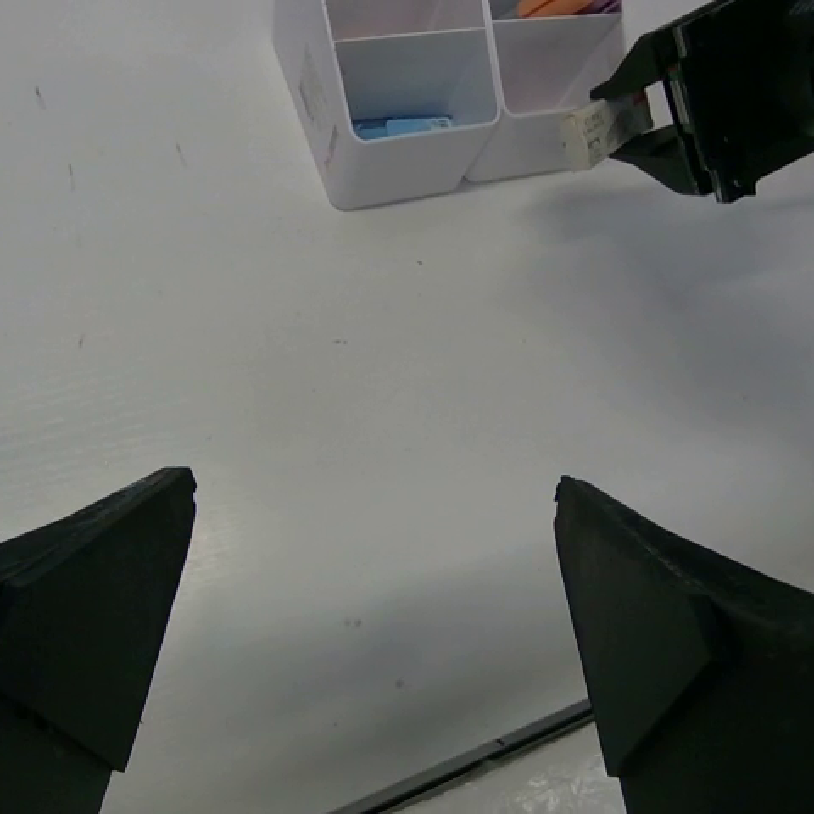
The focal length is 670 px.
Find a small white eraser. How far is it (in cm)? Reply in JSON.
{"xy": [597, 128], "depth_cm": 35.2}
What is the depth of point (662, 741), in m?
0.09
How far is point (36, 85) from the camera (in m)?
0.39
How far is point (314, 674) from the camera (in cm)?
34.4
